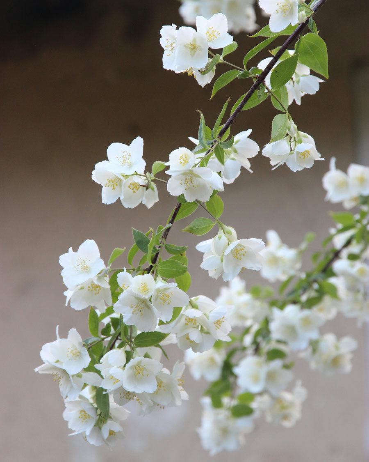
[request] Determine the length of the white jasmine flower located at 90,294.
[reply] 2.8 cm
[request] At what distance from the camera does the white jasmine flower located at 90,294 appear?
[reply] 41.0 cm
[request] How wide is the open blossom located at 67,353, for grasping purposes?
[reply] 2.9 cm
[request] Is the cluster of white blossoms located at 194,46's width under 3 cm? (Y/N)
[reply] N
